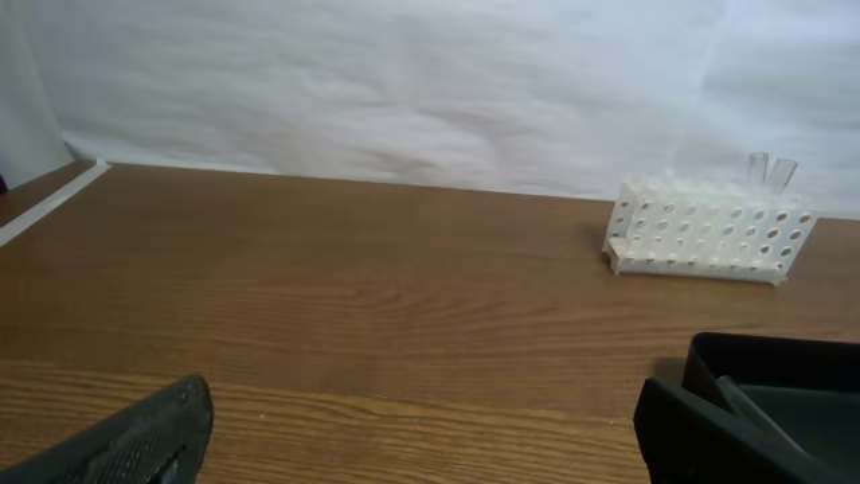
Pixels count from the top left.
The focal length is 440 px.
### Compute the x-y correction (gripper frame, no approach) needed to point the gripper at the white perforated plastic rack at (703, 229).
26.4 centimetres to the right / 10.9 centimetres down.

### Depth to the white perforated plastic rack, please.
43.7 centimetres.

